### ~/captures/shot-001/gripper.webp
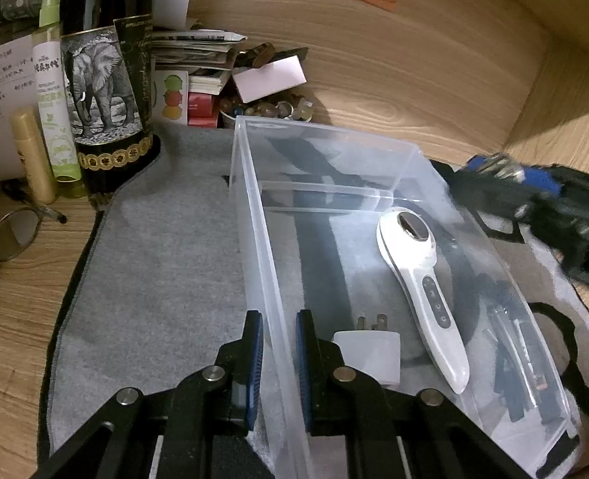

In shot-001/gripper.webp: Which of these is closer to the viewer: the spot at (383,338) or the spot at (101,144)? The spot at (383,338)
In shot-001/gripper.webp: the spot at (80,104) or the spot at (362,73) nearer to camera The spot at (80,104)
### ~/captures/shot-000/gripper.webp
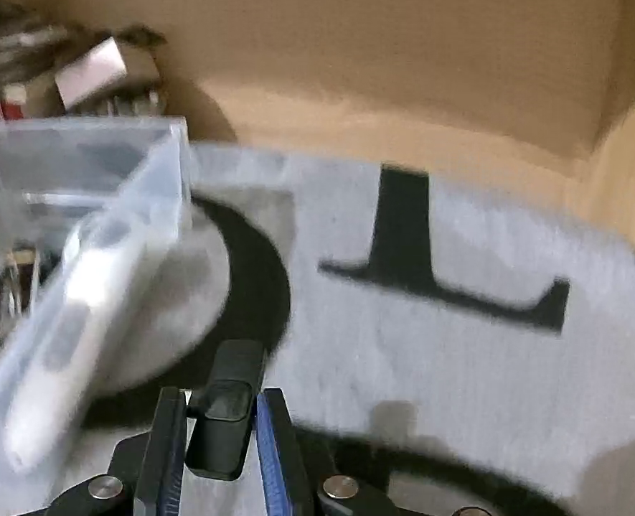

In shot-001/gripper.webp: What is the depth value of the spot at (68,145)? 7 inches
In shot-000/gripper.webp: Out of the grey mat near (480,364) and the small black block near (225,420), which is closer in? The small black block
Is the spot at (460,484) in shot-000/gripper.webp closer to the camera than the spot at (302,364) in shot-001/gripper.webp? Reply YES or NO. NO
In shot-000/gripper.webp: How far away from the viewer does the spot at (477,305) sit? 10 inches
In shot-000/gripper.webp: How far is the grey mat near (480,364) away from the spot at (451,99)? 10 inches
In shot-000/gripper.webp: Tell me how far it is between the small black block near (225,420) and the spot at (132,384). 4 inches
